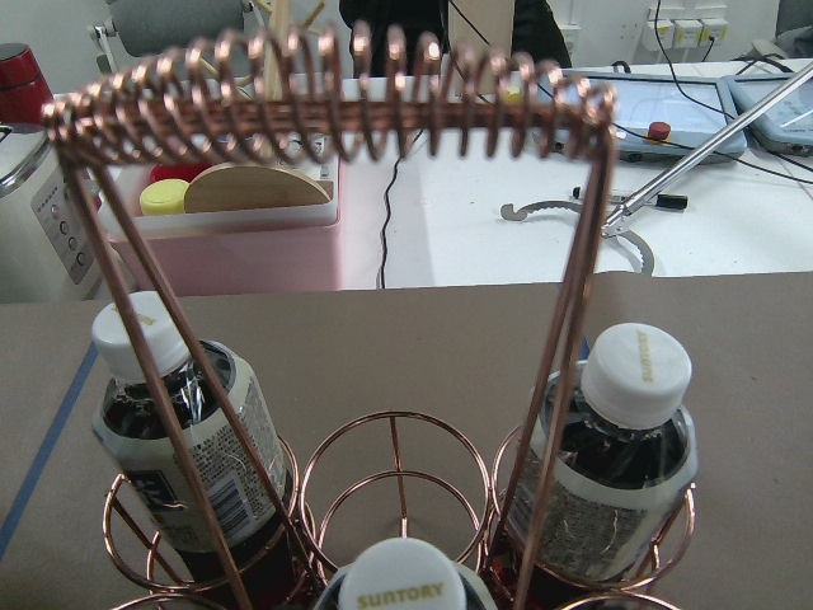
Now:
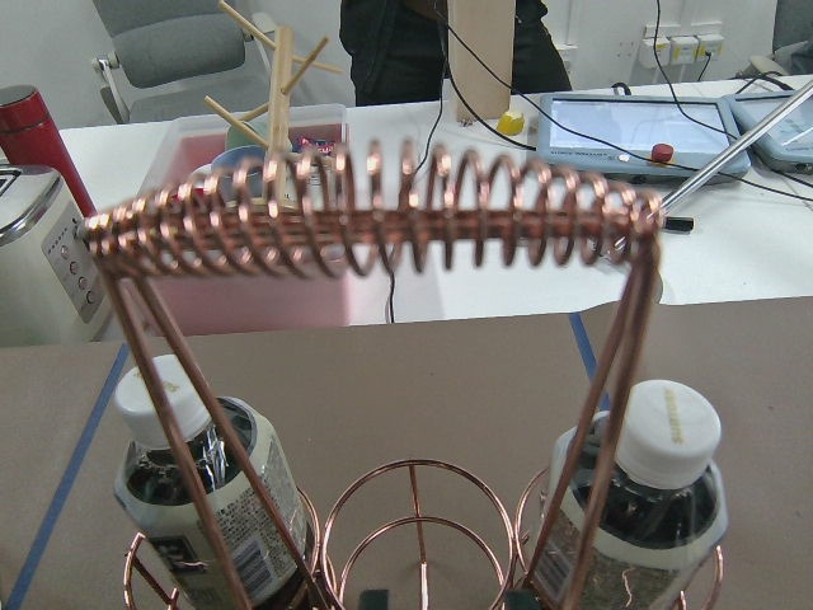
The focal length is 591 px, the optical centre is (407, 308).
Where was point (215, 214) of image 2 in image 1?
[169, 97]
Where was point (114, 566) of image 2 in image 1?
[97, 516]
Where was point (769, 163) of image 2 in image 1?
[765, 144]
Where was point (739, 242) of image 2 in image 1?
[732, 221]
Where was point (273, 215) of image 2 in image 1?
[232, 96]
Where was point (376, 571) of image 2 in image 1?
[358, 524]
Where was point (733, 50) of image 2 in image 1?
[737, 35]
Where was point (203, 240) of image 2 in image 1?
[162, 127]
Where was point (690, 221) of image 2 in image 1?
[684, 200]
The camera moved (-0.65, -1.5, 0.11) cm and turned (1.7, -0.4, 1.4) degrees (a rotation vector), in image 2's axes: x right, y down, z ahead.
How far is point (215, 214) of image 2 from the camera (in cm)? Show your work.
Same point in image 1: (169, 97)
Lens distortion: small
Corrected for the turn = (169, 97) rotated by (-1.7, 0.4, -1.4) degrees = (171, 123)
Parallax in y = 123 − 214 = -91 px
Pixels from centre = 123 − 308 = -185 px
Depth = (focal length × move down − pixels from centre × move ahead) ÷ parallax = (591 × (-1.5) − (-185) × 0.11) ÷ (-91) = (-886.5 − (-20.35)) ÷ (-91) = -866.15 ÷ (-91) = 9.5 cm
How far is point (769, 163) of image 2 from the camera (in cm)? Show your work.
Same point in image 1: (765, 144)
Lens distortion: small
Corrected for the turn = (765, 144) rotated by (-1.7, 0.4, -1.4) degrees = (764, 153)
Parallax in y = 153 − 163 = -10 px
Pixels from centre = 153 − 308 = -155 px
Depth = (focal length × move down − pixels from centre × move ahead) ÷ parallax = (591 × (-1.5) − (-155) × 0.11) ÷ (-10) = (-886.5 − (-17.05)) ÷ (-10) = -869.45 ÷ (-10) = 86.9 cm
